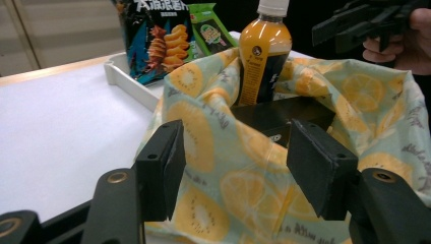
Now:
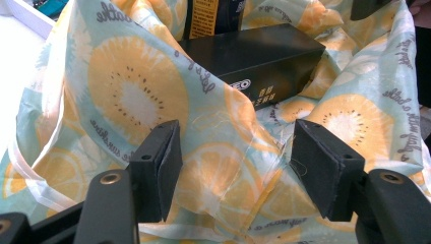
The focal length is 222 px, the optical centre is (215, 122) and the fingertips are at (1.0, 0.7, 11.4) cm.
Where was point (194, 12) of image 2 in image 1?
[243, 88]
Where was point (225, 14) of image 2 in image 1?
[264, 90]
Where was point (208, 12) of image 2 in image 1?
[253, 89]
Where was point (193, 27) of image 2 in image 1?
[242, 98]
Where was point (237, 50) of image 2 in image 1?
[270, 114]
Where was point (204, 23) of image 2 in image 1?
[250, 95]
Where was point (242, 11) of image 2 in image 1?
[275, 88]
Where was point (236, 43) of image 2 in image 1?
[270, 109]
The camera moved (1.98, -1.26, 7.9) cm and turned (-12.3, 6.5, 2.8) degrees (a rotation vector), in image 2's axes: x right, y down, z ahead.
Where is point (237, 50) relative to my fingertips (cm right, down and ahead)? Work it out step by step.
Same point in image 1: (270, 114)
Lens distortion: small, but the shift is too small to rely on once the turn is undone
Depth by eye ≈ 17.0 cm
Right of the camera = (x - centre x) × depth / focal length = (237 - 215) × 17.0 / 222 = 1.7 cm
Down from the camera = (y - centre y) × depth / focal length = (50 - 122) × 17.0 / 222 = -5.5 cm
From the fingertips = (right, down, depth) - fingertips = (1.7, -5.5, 17.0) - (1.0, 0.7, 11.4) = (0.7, -6.2, 5.6) cm
Between the fingers? no
